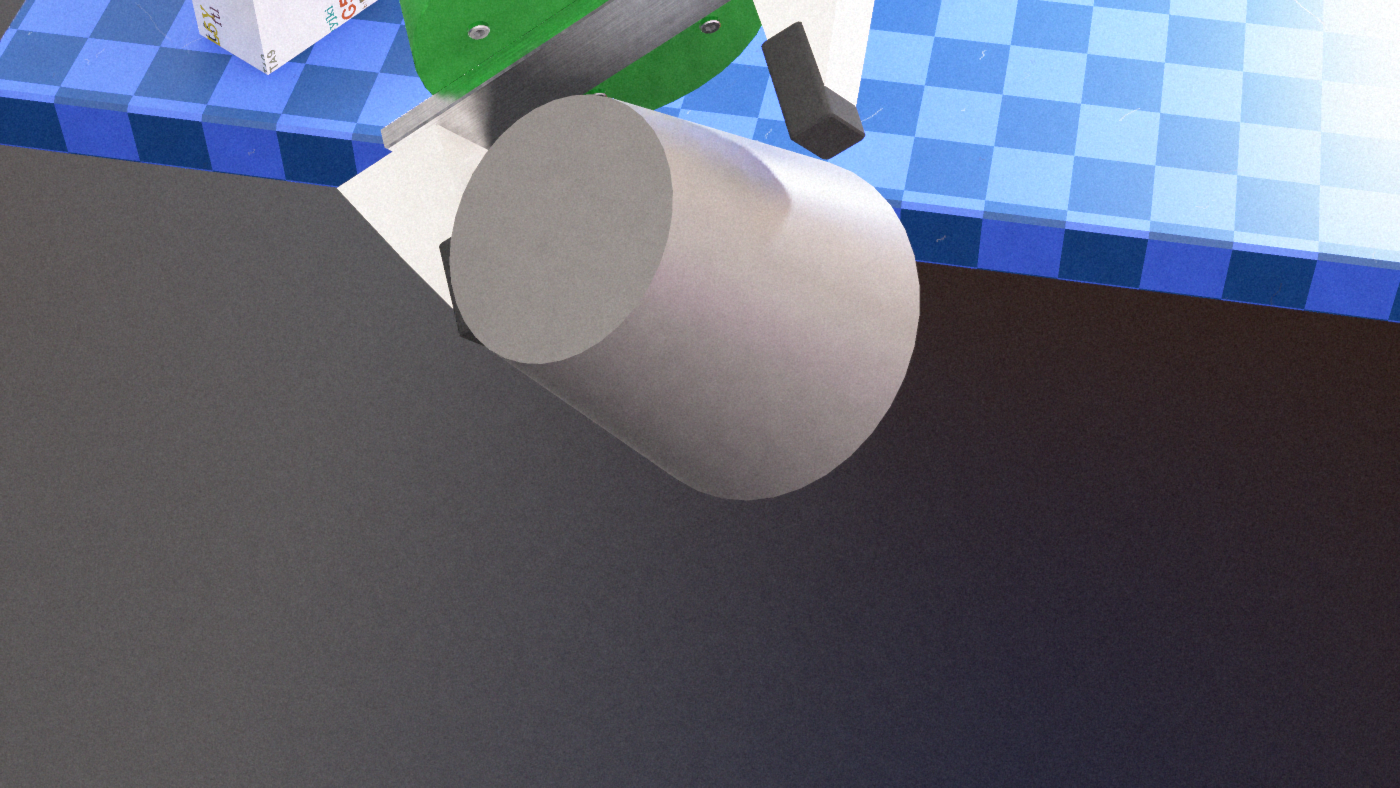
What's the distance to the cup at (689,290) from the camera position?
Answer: 0.445 meters
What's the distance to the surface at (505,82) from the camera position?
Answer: 0.516 meters
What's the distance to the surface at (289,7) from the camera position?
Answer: 0.874 meters
